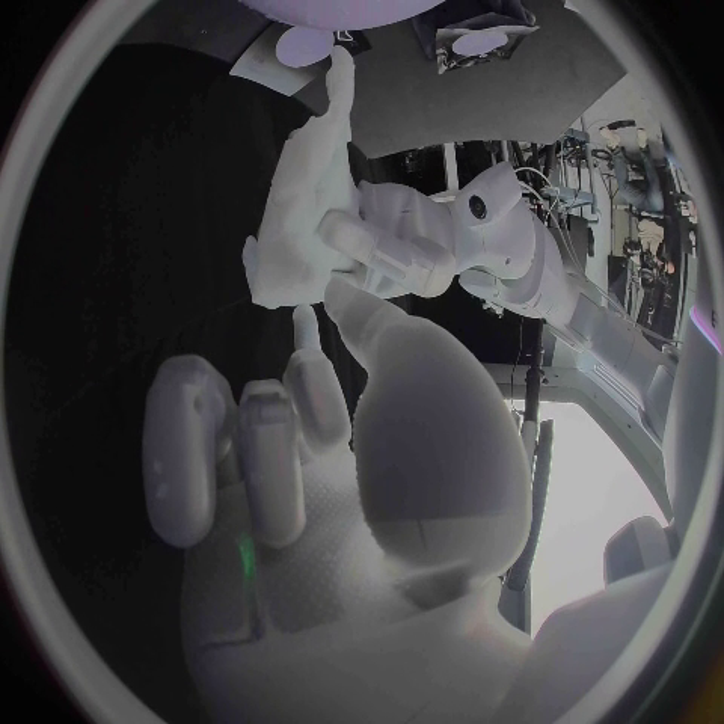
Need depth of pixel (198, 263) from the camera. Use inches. 16.3in
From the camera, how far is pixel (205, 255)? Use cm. 43.0cm
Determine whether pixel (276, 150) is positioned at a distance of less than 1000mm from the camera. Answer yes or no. Yes
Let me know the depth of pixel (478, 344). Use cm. 255.5cm
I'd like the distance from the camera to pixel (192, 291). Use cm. 41.0cm
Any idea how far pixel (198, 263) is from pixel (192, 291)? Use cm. 6.3cm
